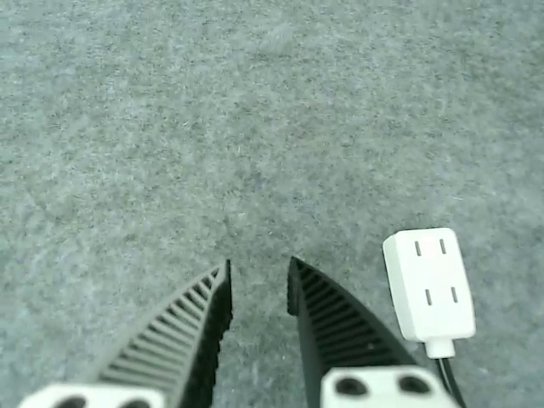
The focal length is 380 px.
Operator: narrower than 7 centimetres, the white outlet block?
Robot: Yes.
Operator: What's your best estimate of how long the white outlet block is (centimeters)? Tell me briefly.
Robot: About 5.6 centimetres, I think.
